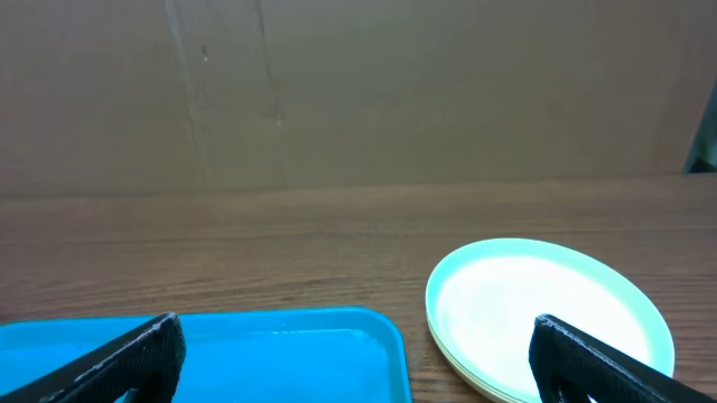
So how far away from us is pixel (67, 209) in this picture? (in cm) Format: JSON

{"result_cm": 63.5}

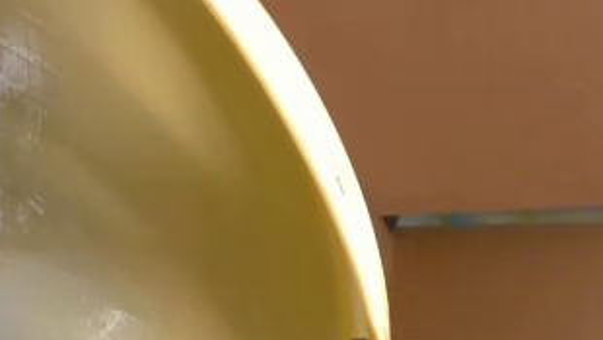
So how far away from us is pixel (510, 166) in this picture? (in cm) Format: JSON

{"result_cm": 72.9}

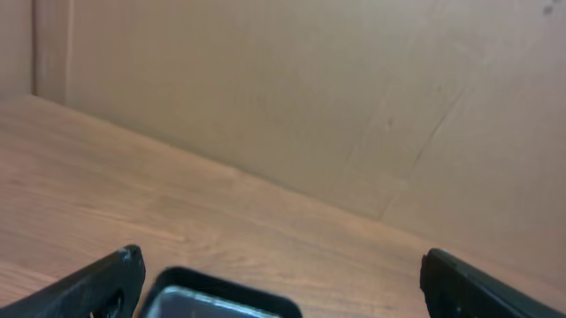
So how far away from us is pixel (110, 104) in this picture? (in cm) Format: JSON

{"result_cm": 64.6}

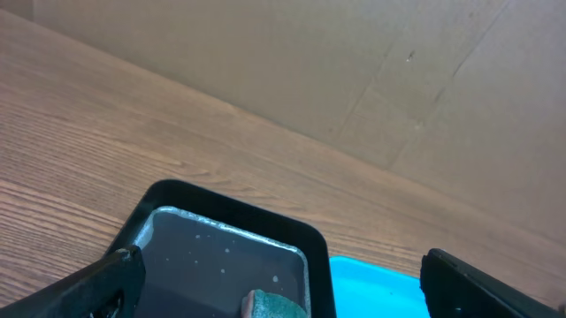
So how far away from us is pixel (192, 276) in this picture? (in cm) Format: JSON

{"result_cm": 25.0}

